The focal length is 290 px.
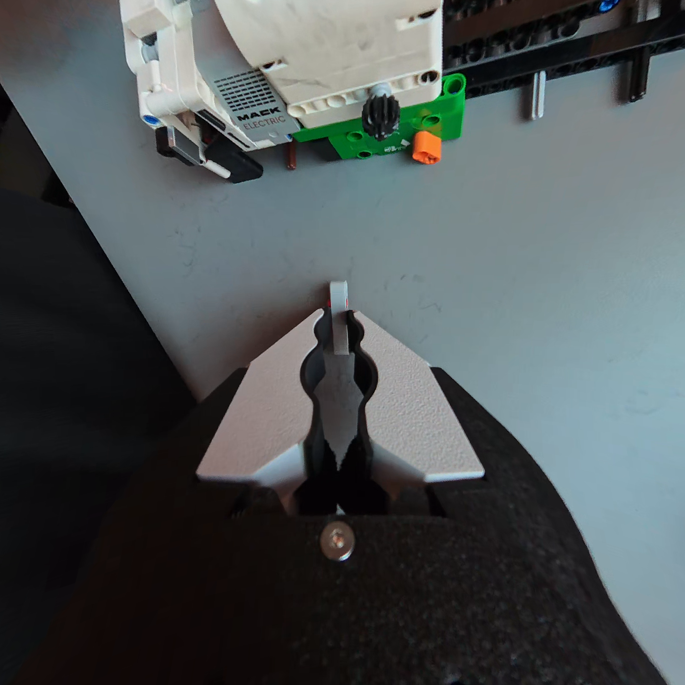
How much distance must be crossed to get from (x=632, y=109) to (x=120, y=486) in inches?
12.15

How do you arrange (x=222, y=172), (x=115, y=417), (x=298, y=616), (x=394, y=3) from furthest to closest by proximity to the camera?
(x=115, y=417)
(x=222, y=172)
(x=394, y=3)
(x=298, y=616)

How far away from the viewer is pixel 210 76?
101 millimetres

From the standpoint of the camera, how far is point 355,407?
162 mm

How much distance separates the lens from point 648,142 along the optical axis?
0.361 feet

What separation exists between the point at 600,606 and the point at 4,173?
19.32 inches

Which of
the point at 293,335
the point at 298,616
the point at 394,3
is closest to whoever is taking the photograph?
the point at 298,616

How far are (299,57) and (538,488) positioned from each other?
0.13 meters

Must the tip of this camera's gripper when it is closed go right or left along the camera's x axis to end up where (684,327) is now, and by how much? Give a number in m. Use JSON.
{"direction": "right", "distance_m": 0.135}

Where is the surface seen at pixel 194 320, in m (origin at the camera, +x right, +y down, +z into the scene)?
(-0.099, -0.015, 0.193)

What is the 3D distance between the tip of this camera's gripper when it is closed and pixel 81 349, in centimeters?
16.7

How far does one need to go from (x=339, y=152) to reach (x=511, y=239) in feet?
0.30

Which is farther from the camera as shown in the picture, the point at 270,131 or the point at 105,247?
the point at 105,247

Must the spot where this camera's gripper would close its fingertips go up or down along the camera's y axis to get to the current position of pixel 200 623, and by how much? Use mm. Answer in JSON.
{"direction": "down", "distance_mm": 55}

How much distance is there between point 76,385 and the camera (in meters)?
0.16

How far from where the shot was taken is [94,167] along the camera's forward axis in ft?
0.68

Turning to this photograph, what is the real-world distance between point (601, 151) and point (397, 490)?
0.15 meters

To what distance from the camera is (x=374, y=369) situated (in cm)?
9.5

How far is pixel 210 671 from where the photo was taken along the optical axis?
0.04 meters

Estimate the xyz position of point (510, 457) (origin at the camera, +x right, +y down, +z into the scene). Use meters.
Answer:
(0.039, 0.027, 0.067)

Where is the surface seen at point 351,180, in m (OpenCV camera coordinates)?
(0.005, -0.084, 0.149)

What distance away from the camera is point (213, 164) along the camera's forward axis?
0.15 m

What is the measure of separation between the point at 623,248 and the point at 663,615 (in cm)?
15.8

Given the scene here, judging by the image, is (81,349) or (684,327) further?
(81,349)

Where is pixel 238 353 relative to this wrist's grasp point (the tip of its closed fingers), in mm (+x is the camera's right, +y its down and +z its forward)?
(-66, 22, 33)

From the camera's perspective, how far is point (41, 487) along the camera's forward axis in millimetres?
135
